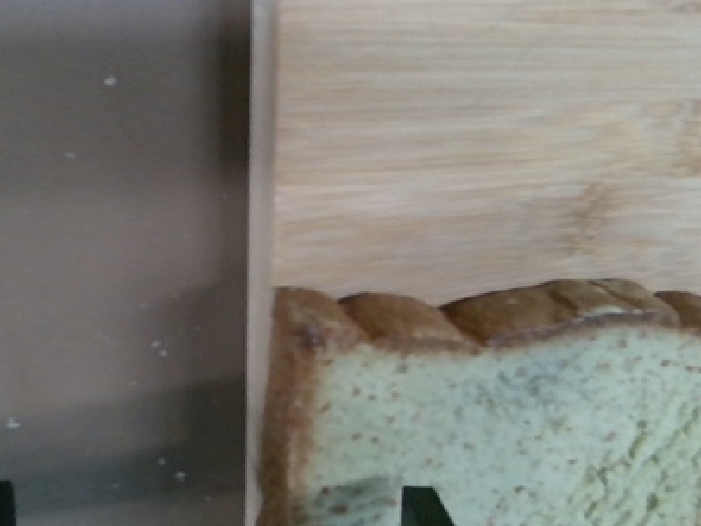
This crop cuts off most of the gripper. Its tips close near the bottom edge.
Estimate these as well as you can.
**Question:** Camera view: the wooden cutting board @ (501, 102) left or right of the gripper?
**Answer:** right

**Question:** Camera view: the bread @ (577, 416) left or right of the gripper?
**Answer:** right

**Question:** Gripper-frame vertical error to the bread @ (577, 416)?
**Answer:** 2.2 cm up

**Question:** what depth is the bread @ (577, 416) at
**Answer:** around 16.1 cm

